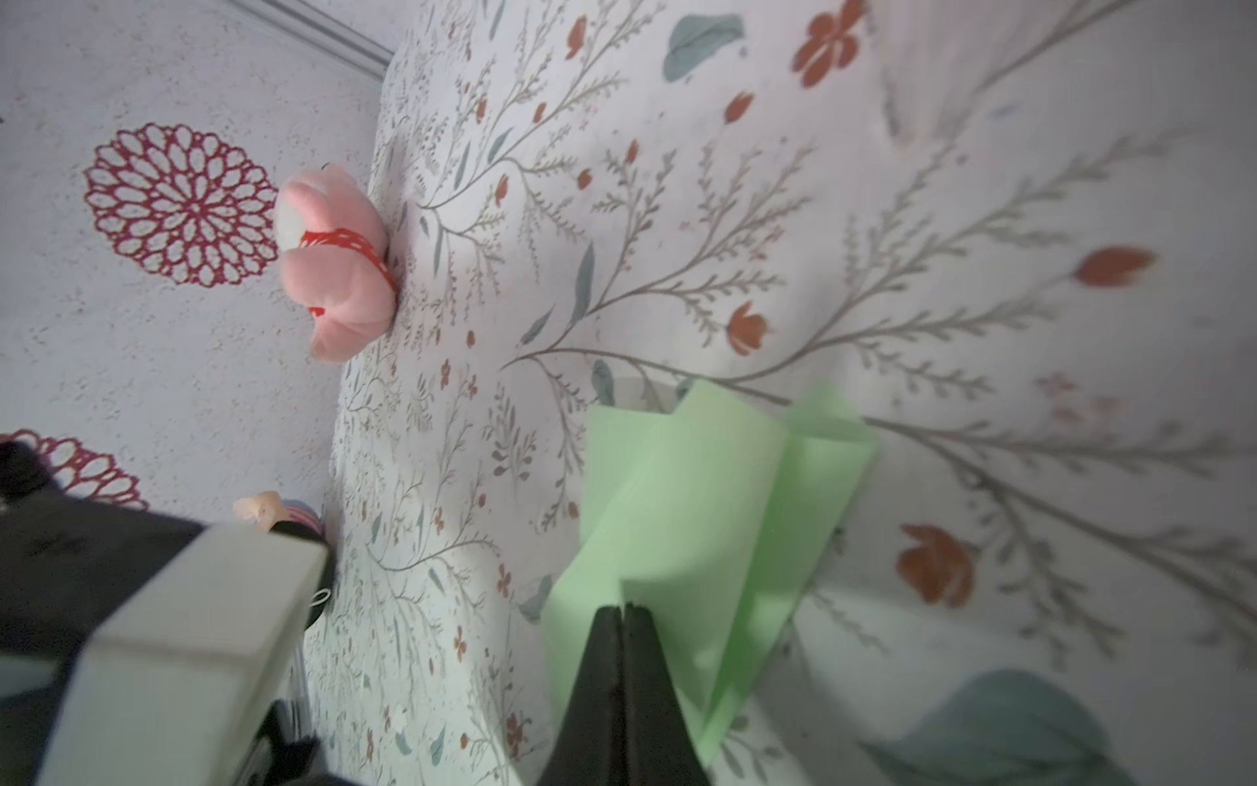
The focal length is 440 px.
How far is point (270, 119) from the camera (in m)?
0.549
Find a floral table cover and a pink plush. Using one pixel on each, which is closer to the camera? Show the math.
Floral table cover: pixel (656, 194), depth: about 13.4 cm
Pink plush: pixel (329, 227), depth: about 35.7 cm
Comparison: 13.4 < 35.7
Answer: floral table cover
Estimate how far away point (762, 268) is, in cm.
10.2
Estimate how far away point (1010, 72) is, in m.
0.071
